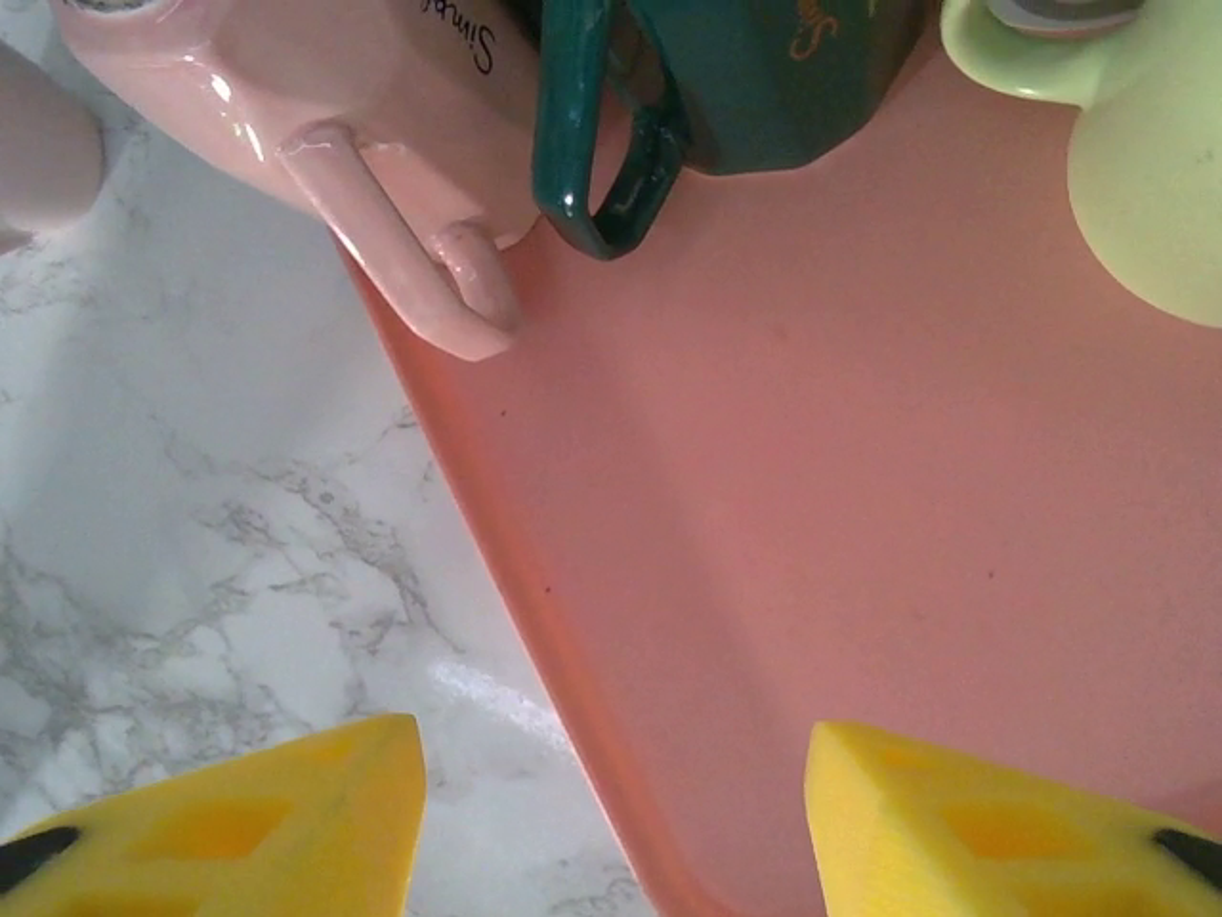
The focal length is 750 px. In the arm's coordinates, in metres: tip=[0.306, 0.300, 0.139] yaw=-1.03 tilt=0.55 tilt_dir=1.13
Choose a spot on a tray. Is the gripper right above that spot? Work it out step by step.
Tray: pixel (860, 518)
Spot straight below the gripper: (759, 604)
Gap right in the picture ≈ 0.027 m
Gap up in the picture ≈ 0.023 m
Picture right, in the arm's axes = (cos(yaw), sin(yaw)) = (cos(-1.03), sin(-1.03)) = (0.515, -0.857)
Picture up, in the arm's axes = (-sin(yaw), cos(yaw)) = (0.857, 0.515)
Move = gap right · picture right + gap up · picture up = 0.027 · (0.515, -0.857) + 0.023 · (0.857, 0.515) = (0.034, -0.011) m
Goal = tip + move = (0.306, 0.300) + (0.034, -0.011) = (0.340, 0.289) m
Length of the move = √(0.034² + (-0.011)²) = 0.036 m
Lined up (within 0.02 m)? 0.036 ≥ 0.02, so no
